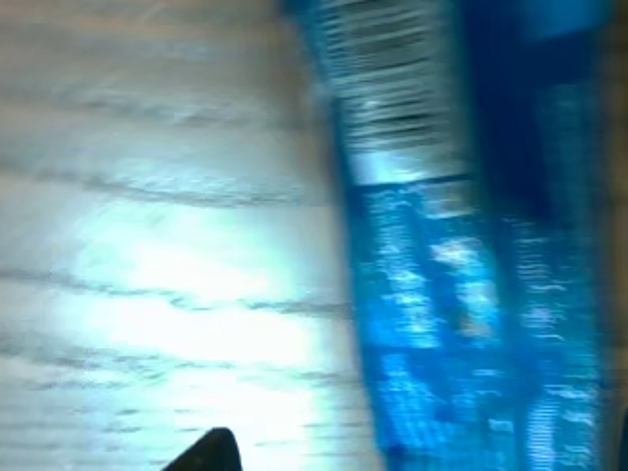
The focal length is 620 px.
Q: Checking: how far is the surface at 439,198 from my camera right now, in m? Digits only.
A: 0.122
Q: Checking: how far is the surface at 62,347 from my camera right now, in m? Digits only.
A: 0.151
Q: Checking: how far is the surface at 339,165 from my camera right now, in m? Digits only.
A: 0.127
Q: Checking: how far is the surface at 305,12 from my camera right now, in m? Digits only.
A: 0.115
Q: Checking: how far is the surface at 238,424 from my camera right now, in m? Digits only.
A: 0.159
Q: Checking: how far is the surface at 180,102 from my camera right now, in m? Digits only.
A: 0.125
